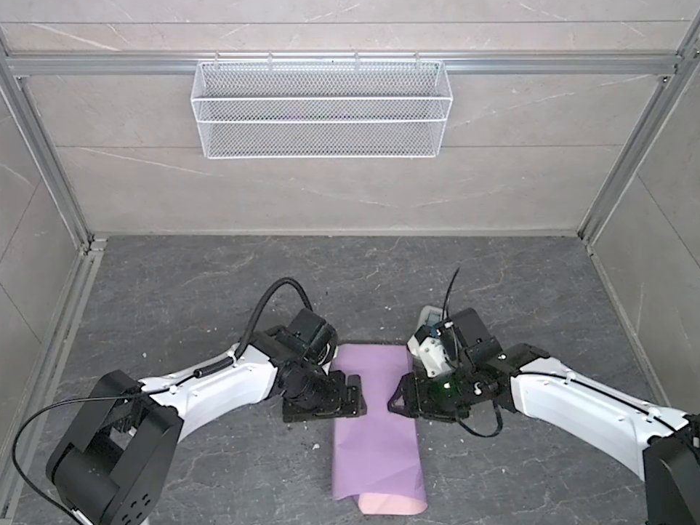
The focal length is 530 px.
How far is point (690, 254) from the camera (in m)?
0.962
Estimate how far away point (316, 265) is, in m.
1.173
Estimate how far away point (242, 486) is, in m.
0.866
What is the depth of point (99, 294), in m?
1.128
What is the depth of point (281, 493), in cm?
86.4
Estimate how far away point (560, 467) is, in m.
0.891
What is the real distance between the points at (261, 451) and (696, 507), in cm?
62.7
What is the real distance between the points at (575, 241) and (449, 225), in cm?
30.3
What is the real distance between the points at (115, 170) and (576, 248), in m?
1.060
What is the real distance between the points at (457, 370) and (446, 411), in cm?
7.1
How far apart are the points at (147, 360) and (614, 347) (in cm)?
91.7
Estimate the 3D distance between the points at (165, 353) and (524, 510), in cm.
69.0
